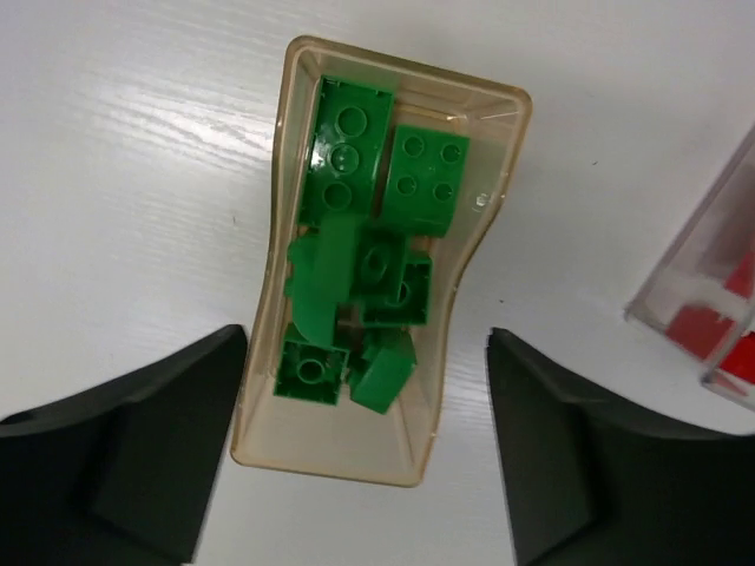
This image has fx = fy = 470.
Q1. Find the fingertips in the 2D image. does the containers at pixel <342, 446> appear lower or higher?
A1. Lower

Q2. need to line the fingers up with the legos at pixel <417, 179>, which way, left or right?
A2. Right!

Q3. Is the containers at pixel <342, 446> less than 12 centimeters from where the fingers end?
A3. yes

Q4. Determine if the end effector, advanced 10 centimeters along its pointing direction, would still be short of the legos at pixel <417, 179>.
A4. no

